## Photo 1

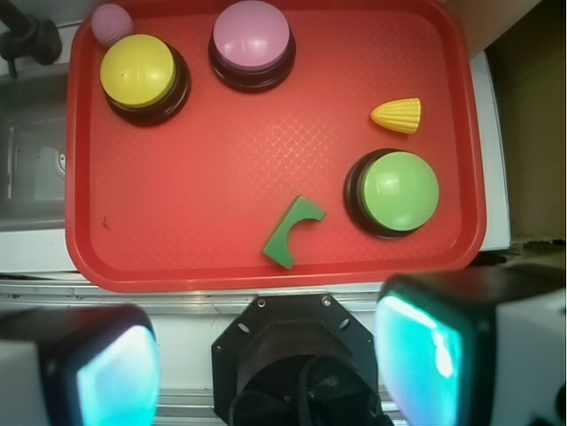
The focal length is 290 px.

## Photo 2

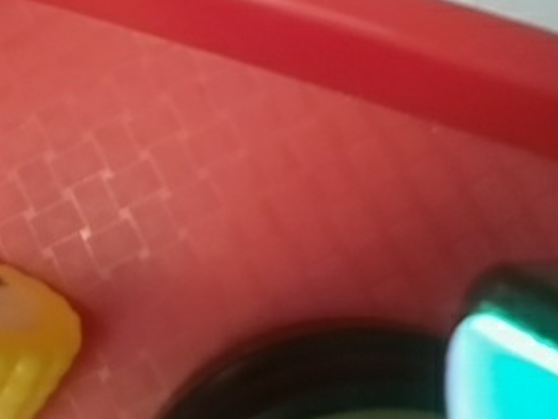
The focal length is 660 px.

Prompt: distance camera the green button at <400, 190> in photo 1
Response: The camera is 26.4 cm from the green button at <400, 190> in photo 1.

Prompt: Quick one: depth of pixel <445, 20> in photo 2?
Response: Close to 12.0 cm.

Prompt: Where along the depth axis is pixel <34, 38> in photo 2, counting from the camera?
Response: Roughly 13.5 cm from the viewpoint.

